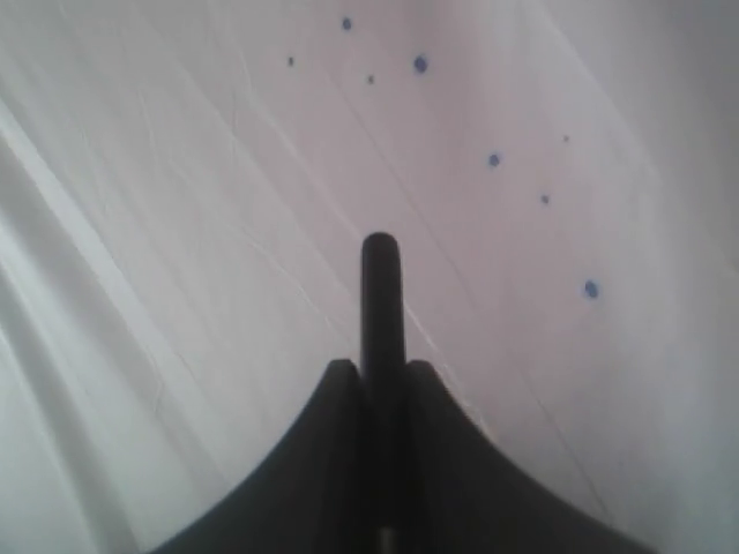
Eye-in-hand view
At what distance from the camera does the spot at (x=387, y=226) appear (cm)? No need to be exact. Reply in plain English. The camera sees the spot at (x=387, y=226) at a depth of 44 centimetres.
Depth to the white cloth backdrop at pixel (x=231, y=174), please. (Unit: cm) No need to be exact. Reply in plain English. Looking through the camera, the white cloth backdrop at pixel (x=231, y=174) is about 52 centimetres away.
If you stretched a string from the white cloth backdrop at pixel (x=231, y=174) straight to the spot at (x=191, y=118), how long would it be (cm)? No need to be exact. Reply in plain English. Going straight from the white cloth backdrop at pixel (x=231, y=174) to the spot at (x=191, y=118) covers 6 centimetres.
Between the spot at (x=666, y=316) and the spot at (x=67, y=272), how far is it (cm)? No need to be exact. Reply in plain English. The spot at (x=67, y=272) and the spot at (x=666, y=316) sit about 70 centimetres from each other.
Is the gap between the camera and the spot at (x=691, y=403) smaller than 20 centimetres? Answer yes or no. no
